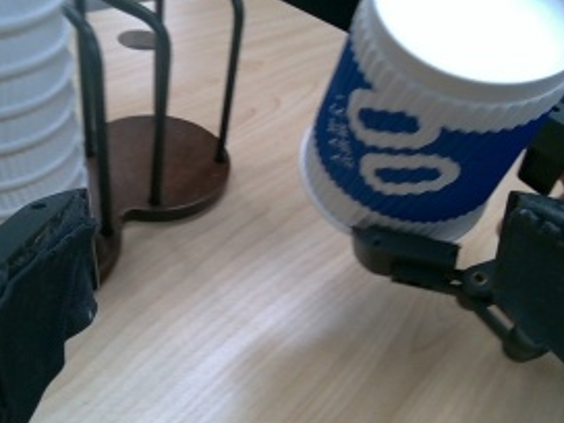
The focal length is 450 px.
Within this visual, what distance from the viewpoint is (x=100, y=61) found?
19.0 centimetres

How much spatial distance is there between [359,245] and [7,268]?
0.134 m

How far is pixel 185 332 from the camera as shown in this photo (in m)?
0.236

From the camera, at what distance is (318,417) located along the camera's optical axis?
0.717 ft

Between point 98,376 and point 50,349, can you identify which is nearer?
point 50,349

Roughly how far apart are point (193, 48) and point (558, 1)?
403 mm

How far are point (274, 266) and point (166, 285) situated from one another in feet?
0.220

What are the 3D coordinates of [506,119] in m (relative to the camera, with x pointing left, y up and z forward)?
(-0.059, 0.025, 0.123)

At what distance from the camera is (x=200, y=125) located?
0.374 meters

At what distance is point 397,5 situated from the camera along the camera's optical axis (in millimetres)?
126

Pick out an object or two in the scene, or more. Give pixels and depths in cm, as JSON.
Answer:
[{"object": "cup", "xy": [446, 96], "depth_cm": 12.0}]

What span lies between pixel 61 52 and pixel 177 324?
144 millimetres

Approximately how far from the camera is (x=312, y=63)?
50.2 cm

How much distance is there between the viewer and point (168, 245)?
27.5cm

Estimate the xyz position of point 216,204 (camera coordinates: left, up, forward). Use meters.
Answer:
(0.046, 0.005, 0.310)

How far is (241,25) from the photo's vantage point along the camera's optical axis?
0.859 feet

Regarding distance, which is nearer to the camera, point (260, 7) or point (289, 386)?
point (289, 386)

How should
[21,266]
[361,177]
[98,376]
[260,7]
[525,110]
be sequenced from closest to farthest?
[21,266] < [525,110] < [361,177] < [98,376] < [260,7]
